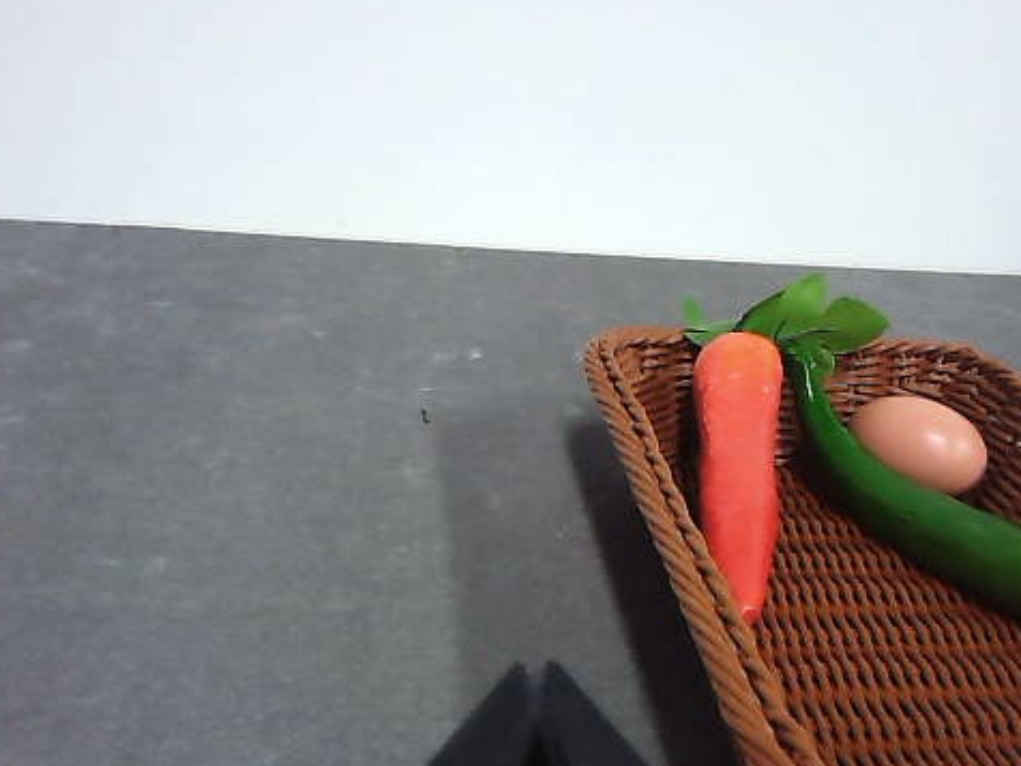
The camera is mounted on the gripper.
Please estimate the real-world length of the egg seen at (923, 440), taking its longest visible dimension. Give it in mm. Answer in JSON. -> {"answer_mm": 57}
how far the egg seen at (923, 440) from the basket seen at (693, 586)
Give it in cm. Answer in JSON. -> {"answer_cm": 18.7}
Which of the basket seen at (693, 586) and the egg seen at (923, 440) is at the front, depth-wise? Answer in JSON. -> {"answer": "basket"}
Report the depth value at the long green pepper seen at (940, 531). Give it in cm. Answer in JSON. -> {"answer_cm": 37.1}
